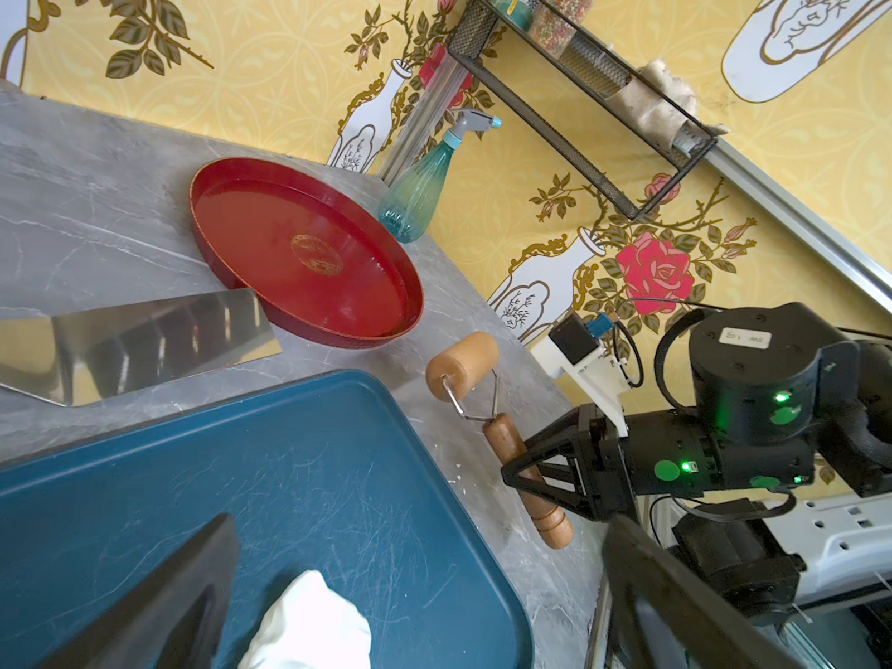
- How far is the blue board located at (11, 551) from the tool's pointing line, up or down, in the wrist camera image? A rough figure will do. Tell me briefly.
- 0.08 m down in the wrist view.
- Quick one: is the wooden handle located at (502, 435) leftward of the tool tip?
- No.
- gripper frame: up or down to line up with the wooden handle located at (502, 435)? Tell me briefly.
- Shift down.
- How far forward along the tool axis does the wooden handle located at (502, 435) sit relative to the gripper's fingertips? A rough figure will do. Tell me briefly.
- Looks like 0.20 m.
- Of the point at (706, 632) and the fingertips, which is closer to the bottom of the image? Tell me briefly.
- The point at (706, 632) is nearer the bottom of the image than the fingertips.
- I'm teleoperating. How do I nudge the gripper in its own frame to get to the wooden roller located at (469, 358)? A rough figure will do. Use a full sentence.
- Move 0.05 m to the right, 0.10 m down and 0.24 m forward.
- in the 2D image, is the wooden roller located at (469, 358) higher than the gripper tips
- Yes.
